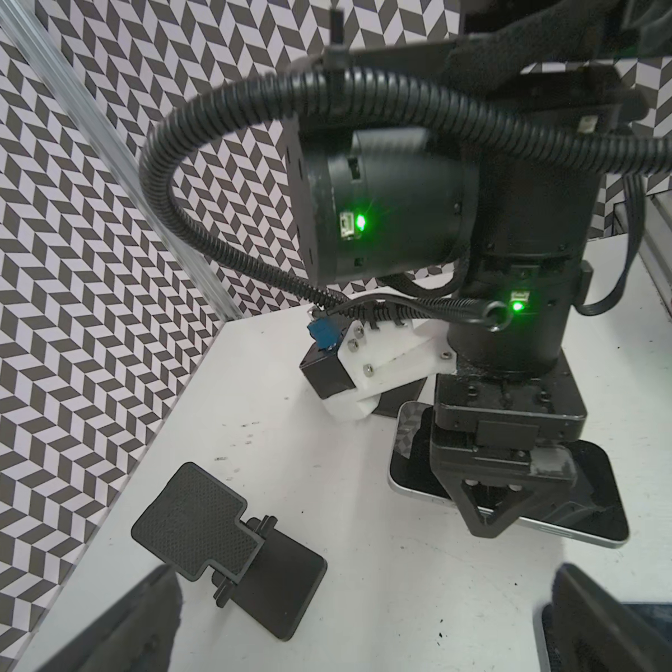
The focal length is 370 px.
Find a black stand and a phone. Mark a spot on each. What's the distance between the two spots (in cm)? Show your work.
Black stand: at (189, 528), depth ≈ 30.8 cm
Phone: at (596, 519), depth ≈ 22.4 cm
Difference across the image ≈ 28.0 cm
Depth difference = 30.8 - 22.4 = 8.4 cm
Straight-line distance = sqrt(difference across the image^2 + depth difference^2) = sqrt(28.0^2 + 8.4^2) = 29.2 cm
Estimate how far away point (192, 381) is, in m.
0.651
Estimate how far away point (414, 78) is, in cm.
11.0
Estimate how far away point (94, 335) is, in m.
0.555
